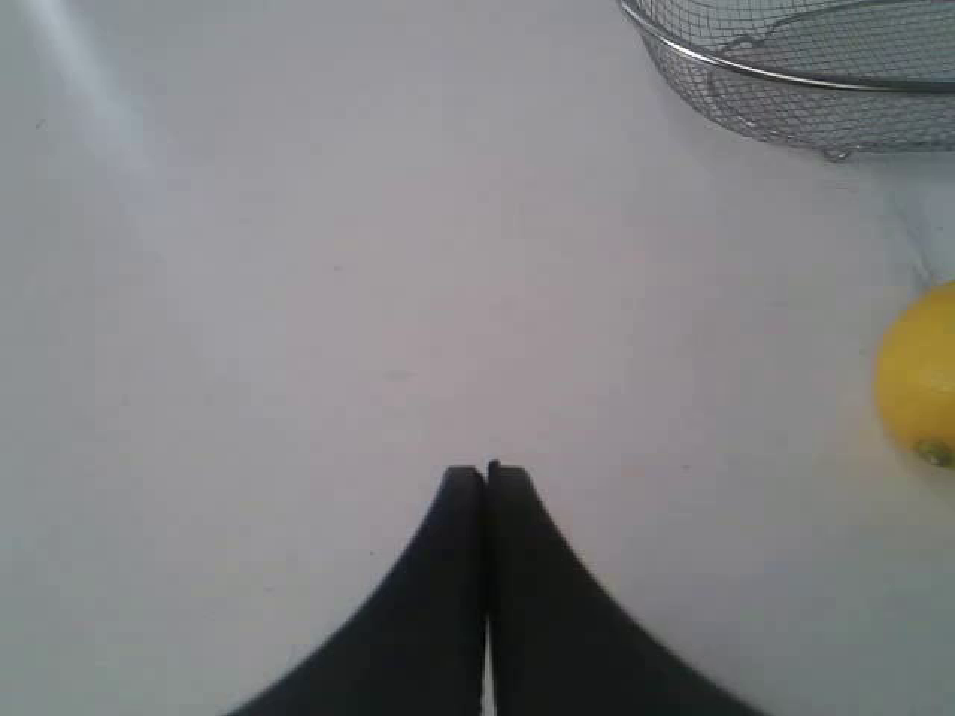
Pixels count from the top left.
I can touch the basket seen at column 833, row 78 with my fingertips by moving 12.6 cm right, 6.1 cm up and 17.7 cm forward.
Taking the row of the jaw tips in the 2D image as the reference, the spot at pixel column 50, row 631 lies below it.
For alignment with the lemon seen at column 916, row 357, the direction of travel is right.
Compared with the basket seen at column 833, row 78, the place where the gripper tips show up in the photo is lower.
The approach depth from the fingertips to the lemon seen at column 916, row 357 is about 9.0 cm.
